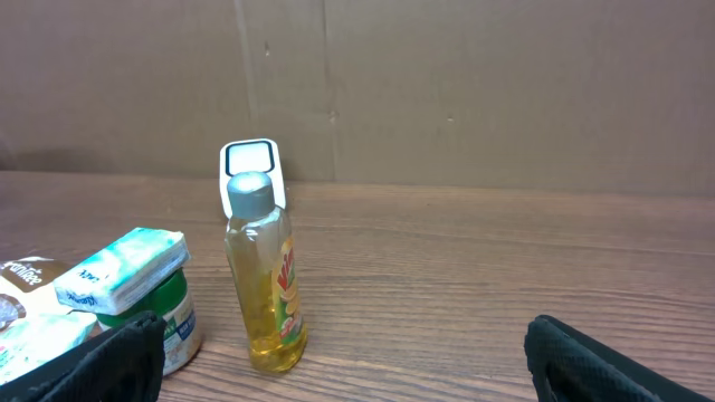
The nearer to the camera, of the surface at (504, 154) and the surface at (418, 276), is the surface at (418, 276).
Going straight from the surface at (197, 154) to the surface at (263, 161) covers 8.8 in.
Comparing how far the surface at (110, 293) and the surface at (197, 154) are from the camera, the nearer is the surface at (110, 293).
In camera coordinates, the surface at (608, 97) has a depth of 20.1 in.
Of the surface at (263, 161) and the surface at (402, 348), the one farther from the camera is the surface at (263, 161).
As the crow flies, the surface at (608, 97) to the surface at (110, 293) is 24.6 in.
